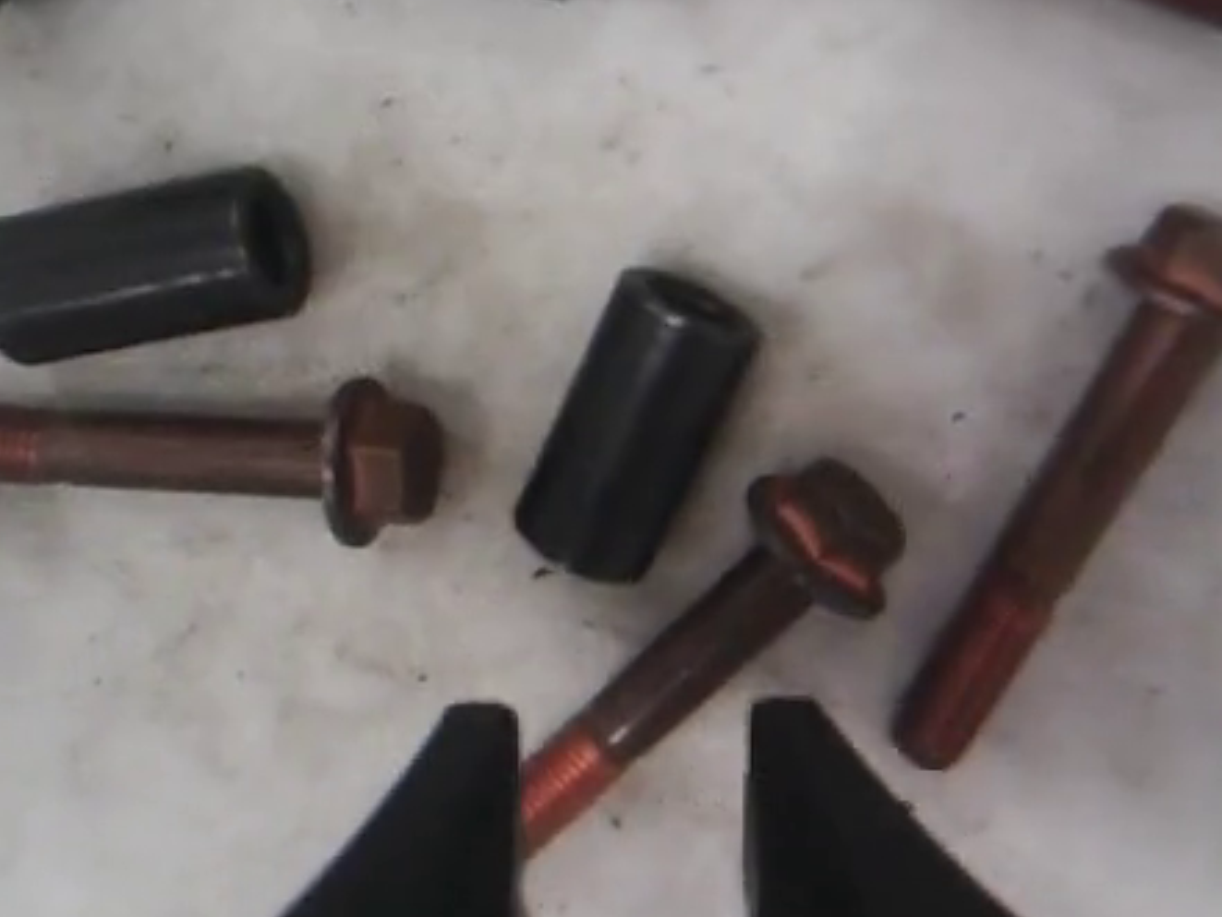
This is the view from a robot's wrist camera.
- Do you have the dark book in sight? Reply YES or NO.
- NO.
